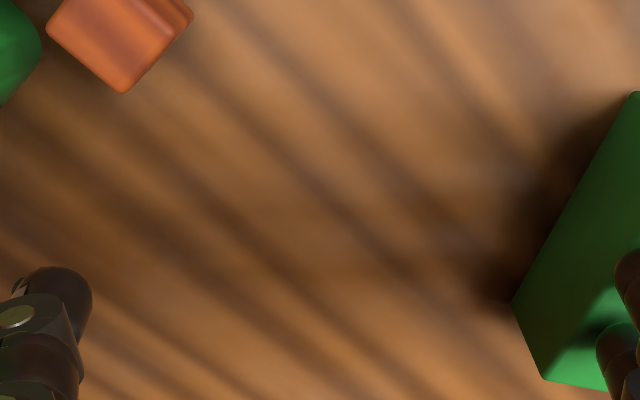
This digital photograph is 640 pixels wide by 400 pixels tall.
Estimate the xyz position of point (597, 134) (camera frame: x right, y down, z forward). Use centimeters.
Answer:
(8.0, -1.9, 14.9)

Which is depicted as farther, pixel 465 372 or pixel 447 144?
pixel 465 372

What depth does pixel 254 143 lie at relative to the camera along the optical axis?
153mm

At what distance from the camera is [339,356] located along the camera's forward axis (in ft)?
0.65

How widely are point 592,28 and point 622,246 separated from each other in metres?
0.06

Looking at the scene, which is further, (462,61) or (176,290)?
(176,290)

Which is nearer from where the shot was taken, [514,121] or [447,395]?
[514,121]

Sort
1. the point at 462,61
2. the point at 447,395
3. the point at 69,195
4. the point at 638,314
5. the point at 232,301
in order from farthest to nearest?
the point at 447,395 > the point at 232,301 > the point at 69,195 > the point at 462,61 > the point at 638,314

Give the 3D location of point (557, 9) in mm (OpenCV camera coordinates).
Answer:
(61, -49, 132)

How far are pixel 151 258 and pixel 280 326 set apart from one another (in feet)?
0.17

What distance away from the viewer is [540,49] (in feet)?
0.45

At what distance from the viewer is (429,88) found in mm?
143

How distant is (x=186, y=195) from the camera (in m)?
0.16

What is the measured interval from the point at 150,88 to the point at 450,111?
85 millimetres

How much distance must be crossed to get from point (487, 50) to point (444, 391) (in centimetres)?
13.6

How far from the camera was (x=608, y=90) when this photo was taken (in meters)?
0.14

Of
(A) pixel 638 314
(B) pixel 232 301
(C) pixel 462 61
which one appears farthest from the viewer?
(B) pixel 232 301

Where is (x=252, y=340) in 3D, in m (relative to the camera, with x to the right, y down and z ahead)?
(-0.025, 0.053, 0.195)

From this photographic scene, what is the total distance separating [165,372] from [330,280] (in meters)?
0.08

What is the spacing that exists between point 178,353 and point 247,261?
54 millimetres

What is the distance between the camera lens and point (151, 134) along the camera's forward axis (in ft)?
0.50

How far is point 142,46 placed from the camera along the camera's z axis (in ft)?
0.38

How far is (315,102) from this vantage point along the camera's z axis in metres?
0.15
